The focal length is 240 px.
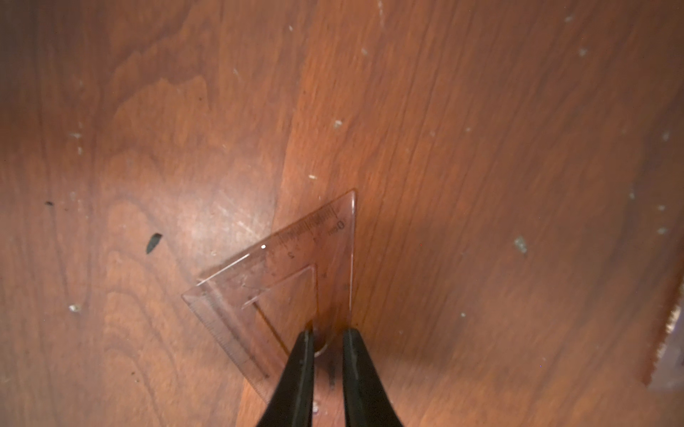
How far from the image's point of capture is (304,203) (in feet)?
0.272

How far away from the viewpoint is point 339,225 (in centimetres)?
8.4

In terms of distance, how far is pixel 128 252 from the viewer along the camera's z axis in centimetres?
8.8

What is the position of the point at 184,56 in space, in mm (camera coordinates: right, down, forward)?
(-46, -44, 73)

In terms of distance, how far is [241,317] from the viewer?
0.093 meters

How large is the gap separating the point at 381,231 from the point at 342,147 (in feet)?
0.099

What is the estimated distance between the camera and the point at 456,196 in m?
0.082

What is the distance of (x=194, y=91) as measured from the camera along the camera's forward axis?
0.076 m

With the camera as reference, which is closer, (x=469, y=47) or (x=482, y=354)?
(x=469, y=47)

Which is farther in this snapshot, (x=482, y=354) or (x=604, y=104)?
(x=482, y=354)

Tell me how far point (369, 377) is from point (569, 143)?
0.093m

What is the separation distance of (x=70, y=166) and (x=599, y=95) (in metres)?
0.173

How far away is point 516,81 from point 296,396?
0.350 ft

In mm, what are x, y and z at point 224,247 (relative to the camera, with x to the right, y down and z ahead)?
(-40, 12, 87)

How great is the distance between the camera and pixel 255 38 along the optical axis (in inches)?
2.83

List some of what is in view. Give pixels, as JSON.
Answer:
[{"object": "clear triangular plastic set square", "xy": [296, 259]}]

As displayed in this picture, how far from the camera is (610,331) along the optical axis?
93mm
